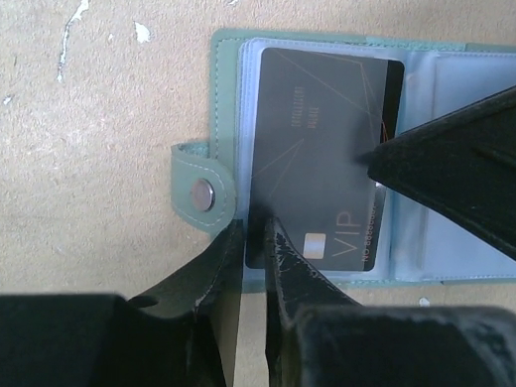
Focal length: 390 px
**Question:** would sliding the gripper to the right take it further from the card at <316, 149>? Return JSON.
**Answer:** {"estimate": false}

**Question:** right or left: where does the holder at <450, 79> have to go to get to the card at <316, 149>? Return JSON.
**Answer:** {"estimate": "left"}

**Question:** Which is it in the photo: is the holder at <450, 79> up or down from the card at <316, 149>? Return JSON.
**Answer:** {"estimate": "up"}

